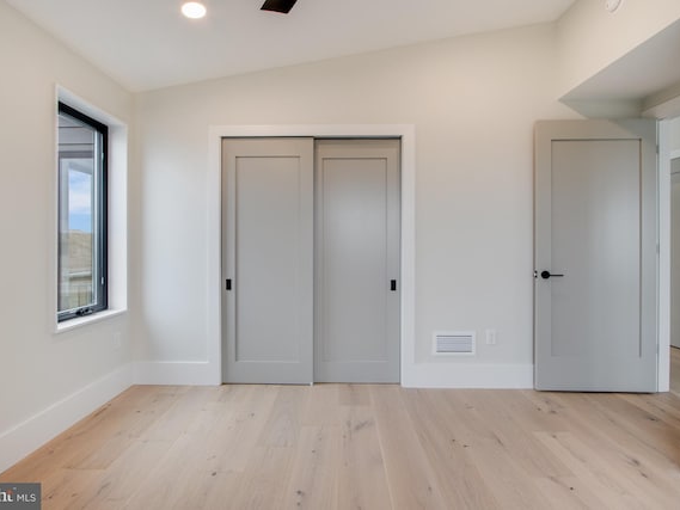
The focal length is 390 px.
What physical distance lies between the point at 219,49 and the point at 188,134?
0.74 m

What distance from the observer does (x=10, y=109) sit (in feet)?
6.87

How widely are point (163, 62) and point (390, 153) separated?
185 centimetres

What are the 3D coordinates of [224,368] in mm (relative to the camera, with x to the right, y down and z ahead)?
(-973, 953, 3292)

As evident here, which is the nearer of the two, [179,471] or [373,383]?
[179,471]

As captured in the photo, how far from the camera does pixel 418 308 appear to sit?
3.23 m

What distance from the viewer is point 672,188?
4615mm

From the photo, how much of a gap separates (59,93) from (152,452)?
226cm

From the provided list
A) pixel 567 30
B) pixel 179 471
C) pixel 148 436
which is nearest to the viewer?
pixel 179 471

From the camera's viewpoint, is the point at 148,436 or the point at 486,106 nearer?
the point at 148,436

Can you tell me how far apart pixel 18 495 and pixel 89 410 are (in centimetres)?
93

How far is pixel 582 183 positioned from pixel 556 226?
393mm

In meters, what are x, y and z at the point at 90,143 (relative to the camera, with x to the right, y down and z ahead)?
(-1.91, -0.85, 2.99)

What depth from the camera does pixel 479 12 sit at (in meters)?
2.86

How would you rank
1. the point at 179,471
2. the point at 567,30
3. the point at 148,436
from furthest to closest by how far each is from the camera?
the point at 567,30
the point at 148,436
the point at 179,471

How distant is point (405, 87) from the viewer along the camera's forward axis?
320 cm

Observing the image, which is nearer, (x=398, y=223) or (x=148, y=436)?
(x=148, y=436)

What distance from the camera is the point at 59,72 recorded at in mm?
2450

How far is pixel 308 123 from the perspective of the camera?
321 cm

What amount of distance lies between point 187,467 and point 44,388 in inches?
41.6

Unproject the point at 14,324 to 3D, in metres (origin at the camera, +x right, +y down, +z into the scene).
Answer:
(-1.76, 0.37, 2.12)

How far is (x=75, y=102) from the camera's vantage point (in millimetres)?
2636

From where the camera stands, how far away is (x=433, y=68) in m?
3.20
